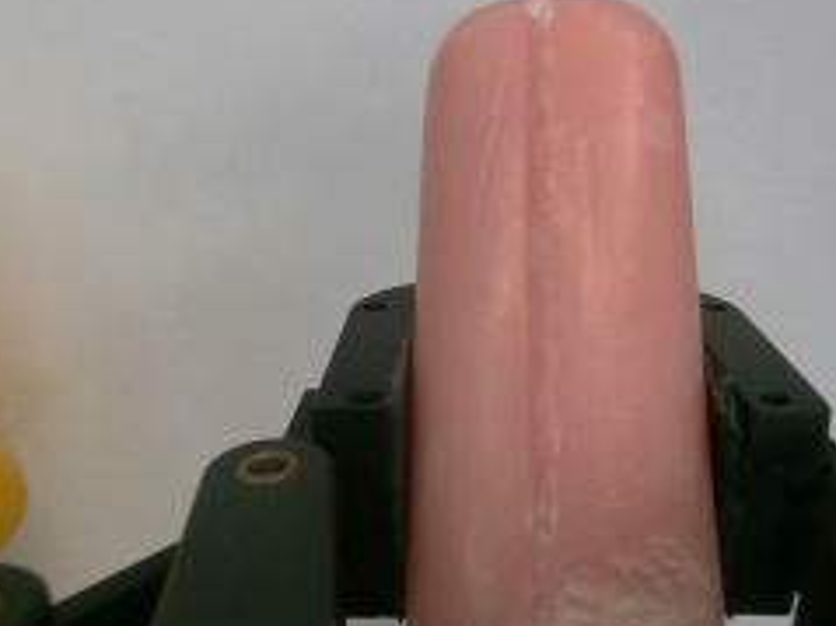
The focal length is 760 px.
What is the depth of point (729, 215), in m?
0.21
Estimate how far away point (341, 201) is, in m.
0.20
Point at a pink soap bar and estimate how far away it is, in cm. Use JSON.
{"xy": [564, 571], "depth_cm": 7.5}
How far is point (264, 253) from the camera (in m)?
0.20
